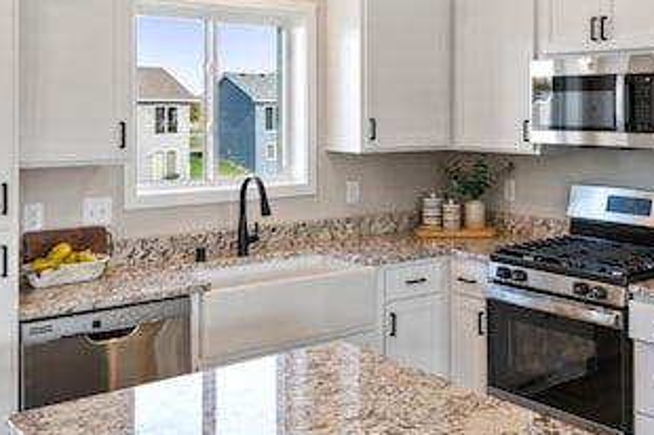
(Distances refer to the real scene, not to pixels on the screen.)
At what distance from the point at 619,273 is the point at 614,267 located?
3.9 inches

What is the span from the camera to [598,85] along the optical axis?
347 centimetres

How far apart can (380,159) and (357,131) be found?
470mm

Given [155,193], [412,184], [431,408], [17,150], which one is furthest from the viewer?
[412,184]

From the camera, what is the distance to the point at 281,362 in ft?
7.35

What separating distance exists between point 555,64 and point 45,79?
2097mm

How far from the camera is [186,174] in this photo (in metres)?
4.02

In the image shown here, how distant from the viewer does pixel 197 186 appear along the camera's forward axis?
4010mm

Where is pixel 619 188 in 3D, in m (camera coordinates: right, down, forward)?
(1.38, -0.13, 3.85)

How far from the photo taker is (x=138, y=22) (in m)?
3.81

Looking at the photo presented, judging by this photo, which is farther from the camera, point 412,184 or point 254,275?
point 412,184

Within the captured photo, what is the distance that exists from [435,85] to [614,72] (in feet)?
3.53

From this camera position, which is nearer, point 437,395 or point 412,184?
point 437,395

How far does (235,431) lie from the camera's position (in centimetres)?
176

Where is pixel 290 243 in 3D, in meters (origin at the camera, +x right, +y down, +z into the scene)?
(-0.17, 0.12, 4.19)

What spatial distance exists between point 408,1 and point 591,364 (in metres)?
1.95

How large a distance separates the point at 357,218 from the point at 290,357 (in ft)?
7.18

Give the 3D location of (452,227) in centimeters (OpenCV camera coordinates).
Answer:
(67, 5, 446)

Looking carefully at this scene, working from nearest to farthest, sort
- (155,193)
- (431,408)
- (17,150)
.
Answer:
(431,408) → (17,150) → (155,193)

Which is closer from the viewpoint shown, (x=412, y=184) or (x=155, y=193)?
(x=155, y=193)

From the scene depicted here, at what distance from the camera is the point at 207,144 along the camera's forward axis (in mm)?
4053

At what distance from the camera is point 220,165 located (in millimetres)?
4112

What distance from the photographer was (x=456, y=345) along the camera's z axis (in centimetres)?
400
